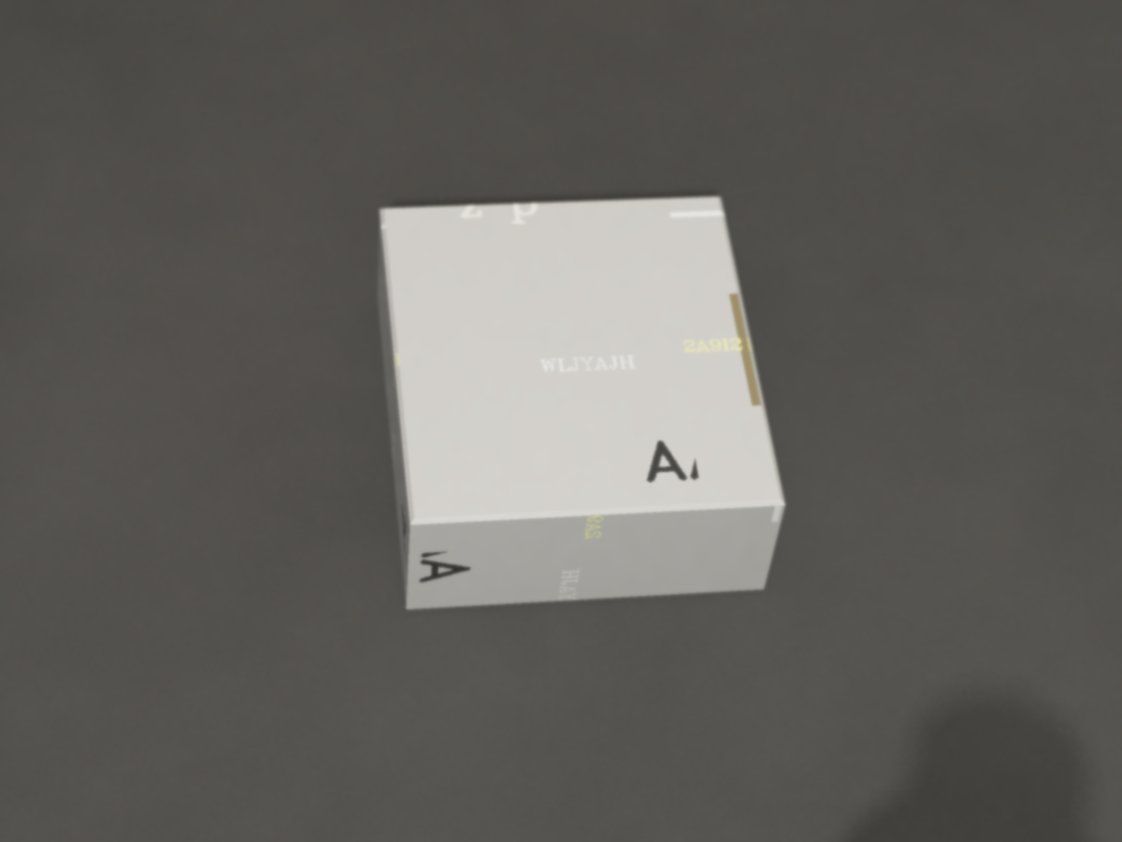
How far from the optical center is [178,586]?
1.531 ft

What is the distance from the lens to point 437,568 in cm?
45.7

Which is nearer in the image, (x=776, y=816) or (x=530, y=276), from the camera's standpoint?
(x=776, y=816)

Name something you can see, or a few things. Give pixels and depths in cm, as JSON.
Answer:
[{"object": "box", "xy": [572, 403], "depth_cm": 46.3}]

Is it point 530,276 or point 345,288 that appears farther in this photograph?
point 345,288

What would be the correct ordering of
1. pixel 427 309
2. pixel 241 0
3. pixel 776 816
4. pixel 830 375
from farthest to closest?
1. pixel 241 0
2. pixel 830 375
3. pixel 427 309
4. pixel 776 816

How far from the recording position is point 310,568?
0.472 m

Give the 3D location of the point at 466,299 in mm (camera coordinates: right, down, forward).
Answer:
(-19, -24, 477)

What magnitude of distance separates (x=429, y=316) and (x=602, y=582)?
61 millimetres

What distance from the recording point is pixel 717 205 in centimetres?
49.7

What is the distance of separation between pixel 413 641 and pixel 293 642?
0.023 metres

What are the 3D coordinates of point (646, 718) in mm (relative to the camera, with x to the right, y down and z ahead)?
(16, 56, 457)

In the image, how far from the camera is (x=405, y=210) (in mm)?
490

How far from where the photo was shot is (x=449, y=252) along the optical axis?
48.4cm

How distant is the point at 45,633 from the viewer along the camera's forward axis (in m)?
0.458

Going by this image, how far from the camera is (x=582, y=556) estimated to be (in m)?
0.459

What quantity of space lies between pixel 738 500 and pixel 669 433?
1.9 centimetres

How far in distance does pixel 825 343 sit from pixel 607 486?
3.33 inches
